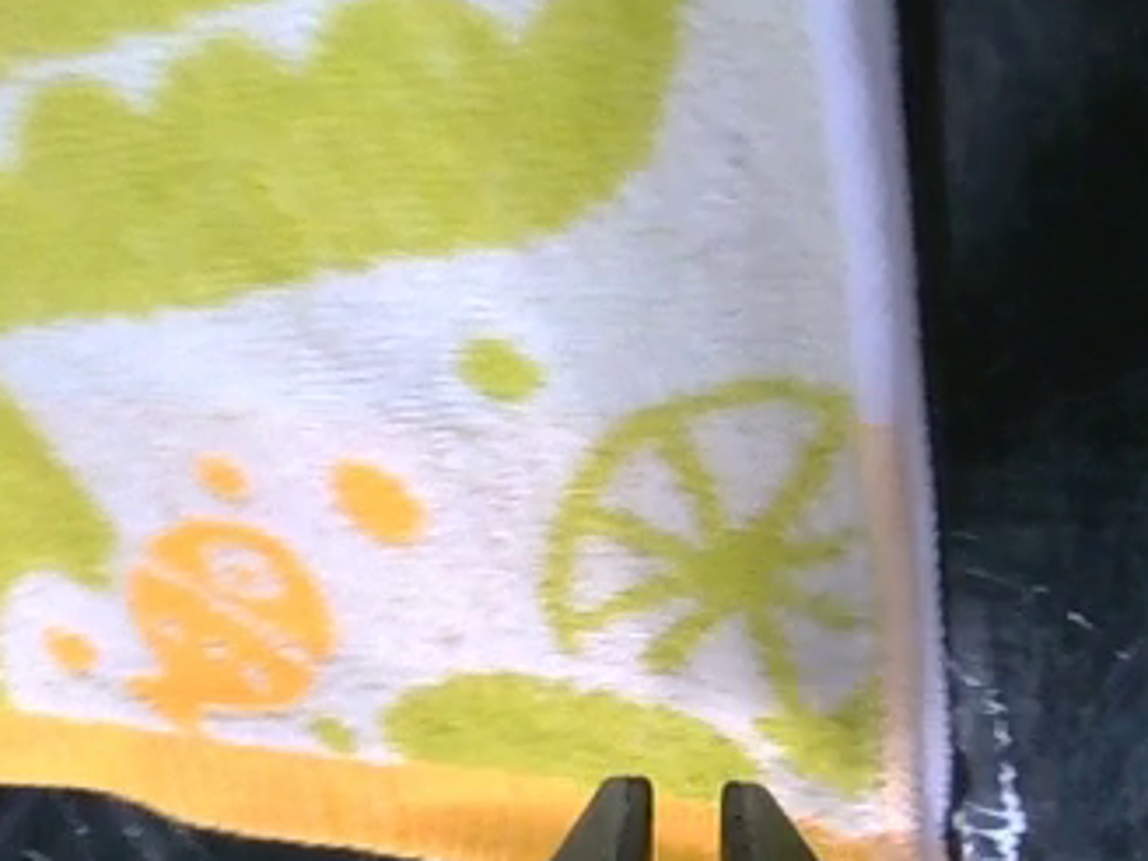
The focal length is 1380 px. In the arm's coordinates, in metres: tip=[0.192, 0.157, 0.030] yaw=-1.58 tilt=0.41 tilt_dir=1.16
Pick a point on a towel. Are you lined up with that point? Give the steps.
Towel: pixel (239, 323)
Spot straight below the gripper: (740, 709)
Error right in the image ≈ -0.058 m
Error up in the image ≈ 0.040 m
Image right, in the arm's axes = (cos(yaw), sin(yaw)) = (cos(-1.58), sin(-1.58)) = (-0.009, -1.000)
Image up, in the arm's axes = (-sin(yaw), cos(yaw)) = (1.000, -0.009)
Move = error right × image right + error up × image up = -0.058 × (-0.009, -1.000) + 0.040 × (1.000, -0.009) = (0.041, 0.058) m
Target = tip + move = (0.192, 0.157) + (0.041, 0.058) = (0.233, 0.215) m
Length of the move = √(0.041² + 0.058²) = 0.071 m
Lined up (within 0.02 m)? 0.071 ≥ 0.02, so no
